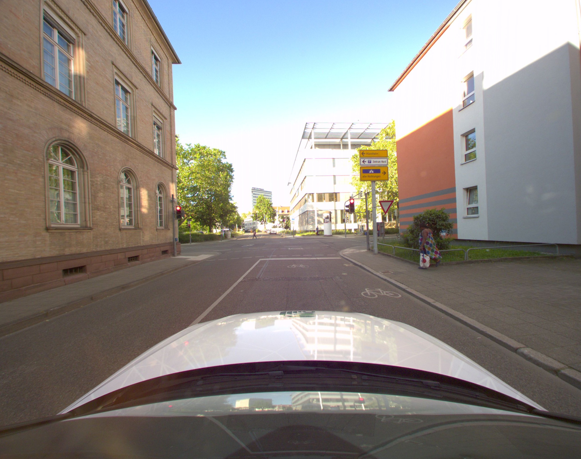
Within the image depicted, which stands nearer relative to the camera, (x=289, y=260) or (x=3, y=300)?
(x=3, y=300)

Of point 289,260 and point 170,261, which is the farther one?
point 170,261

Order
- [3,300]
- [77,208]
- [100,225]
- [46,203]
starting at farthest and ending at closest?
1. [100,225]
2. [77,208]
3. [46,203]
4. [3,300]

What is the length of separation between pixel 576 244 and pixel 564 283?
461 centimetres

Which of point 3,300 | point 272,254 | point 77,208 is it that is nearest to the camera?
point 3,300

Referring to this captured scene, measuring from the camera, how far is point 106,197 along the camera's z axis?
8.70 m

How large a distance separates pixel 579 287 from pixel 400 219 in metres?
13.0

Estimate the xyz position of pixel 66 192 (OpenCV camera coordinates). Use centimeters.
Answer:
(-773, -120, 736)

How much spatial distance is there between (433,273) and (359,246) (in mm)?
10616

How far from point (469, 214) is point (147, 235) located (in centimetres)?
1687

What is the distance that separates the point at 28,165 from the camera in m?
5.96

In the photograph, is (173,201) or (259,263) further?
(173,201)

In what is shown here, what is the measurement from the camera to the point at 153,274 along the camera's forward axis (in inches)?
331

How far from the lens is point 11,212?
5.49 meters

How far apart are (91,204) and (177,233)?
7126 mm

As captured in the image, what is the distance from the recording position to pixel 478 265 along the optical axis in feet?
23.2

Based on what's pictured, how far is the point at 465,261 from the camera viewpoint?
7514 mm

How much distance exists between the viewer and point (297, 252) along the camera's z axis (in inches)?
554

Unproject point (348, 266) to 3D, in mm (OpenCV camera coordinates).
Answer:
(2245, 1564, 9023)

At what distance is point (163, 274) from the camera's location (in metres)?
8.66

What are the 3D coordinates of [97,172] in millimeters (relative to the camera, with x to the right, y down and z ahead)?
(-7553, -2131, 8336)

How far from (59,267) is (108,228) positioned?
2.49m

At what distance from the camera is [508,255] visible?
25.2 feet
